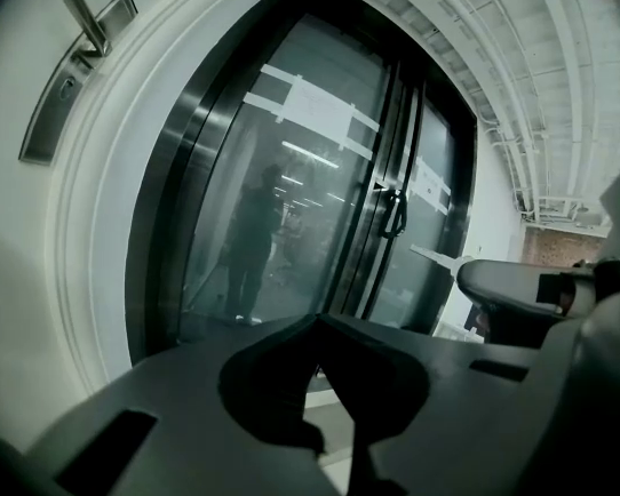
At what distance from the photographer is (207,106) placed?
0.456 metres

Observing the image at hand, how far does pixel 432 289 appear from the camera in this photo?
1.186 metres

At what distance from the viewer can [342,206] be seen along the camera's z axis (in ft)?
2.522

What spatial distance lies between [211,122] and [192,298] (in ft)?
2.300

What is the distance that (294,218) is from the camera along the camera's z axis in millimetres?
708

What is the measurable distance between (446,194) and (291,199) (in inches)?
47.58

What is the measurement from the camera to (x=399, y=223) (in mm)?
829

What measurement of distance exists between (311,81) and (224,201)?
68.1 cm

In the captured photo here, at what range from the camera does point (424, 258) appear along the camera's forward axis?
1.079 meters

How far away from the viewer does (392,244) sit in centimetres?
82.9

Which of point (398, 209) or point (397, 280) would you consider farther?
point (397, 280)

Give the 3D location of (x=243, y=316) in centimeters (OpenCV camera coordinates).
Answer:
(-29.4, 30.4, 71.9)

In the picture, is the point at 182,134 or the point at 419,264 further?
the point at 419,264

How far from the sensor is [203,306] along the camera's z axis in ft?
2.133

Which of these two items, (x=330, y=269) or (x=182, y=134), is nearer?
(x=182, y=134)

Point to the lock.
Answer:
(74,68)

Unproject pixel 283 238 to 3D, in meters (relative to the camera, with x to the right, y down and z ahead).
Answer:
(-0.112, -0.040, 0.708)

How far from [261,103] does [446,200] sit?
1.384 m
